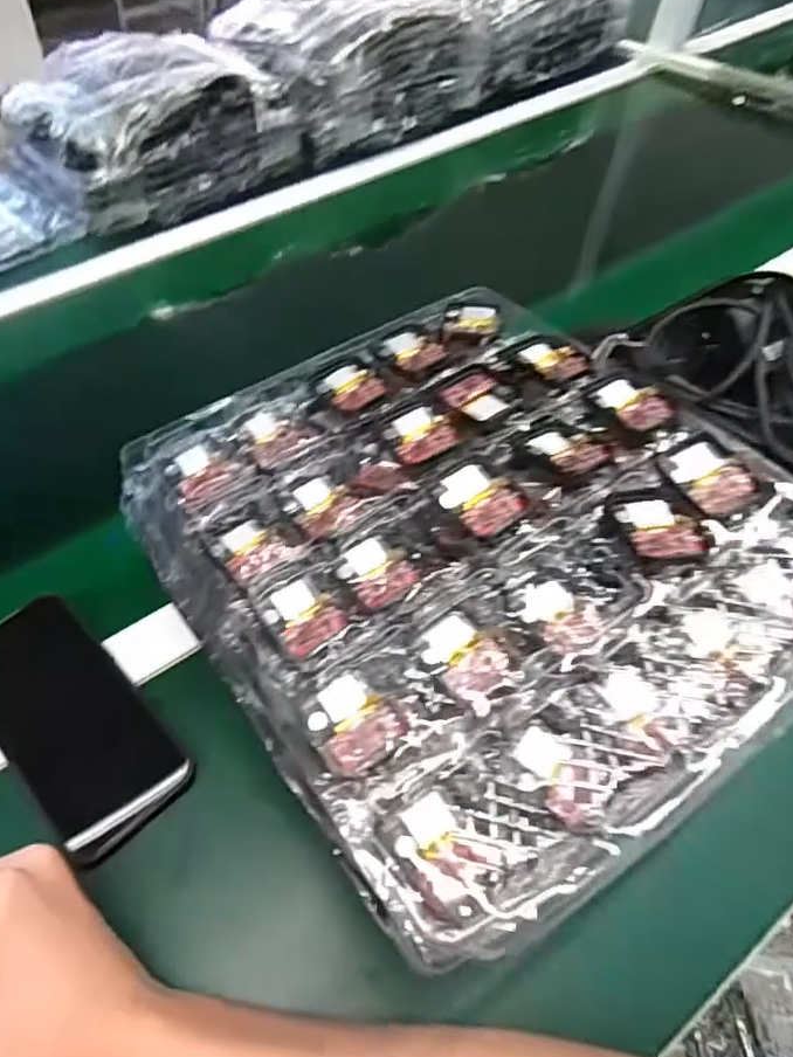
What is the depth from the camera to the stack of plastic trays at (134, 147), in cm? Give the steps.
Edge pixels: (0, 122), (301, 122)
Real size across the view ≈ 36.4 cm
Size in the image = 301 − 0 = 301 px
Focal length ≈ 650 px
Distance = focal length × real size ÷ size in the image = 650 × 36.4 ÷ 301 = 78.6 cm
